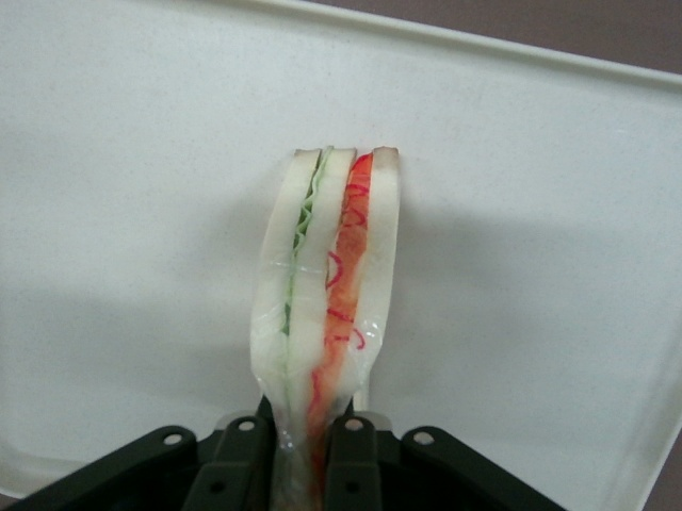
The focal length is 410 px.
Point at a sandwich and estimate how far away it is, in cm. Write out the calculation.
Pixel: (325, 309)
Endpoints: (250, 318), (382, 336)
Span in the image = √((382 − 250)² + (336 − 318)²) = 133 px
Actual span ≈ 4.1 cm
Depth = focal length × actual span / span in the image = 410 × 4.1 / 133 = 12.6 cm
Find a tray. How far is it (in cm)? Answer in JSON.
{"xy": [128, 213], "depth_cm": 19.3}
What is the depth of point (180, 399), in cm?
22.2
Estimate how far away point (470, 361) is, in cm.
21.4
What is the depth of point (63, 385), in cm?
22.0
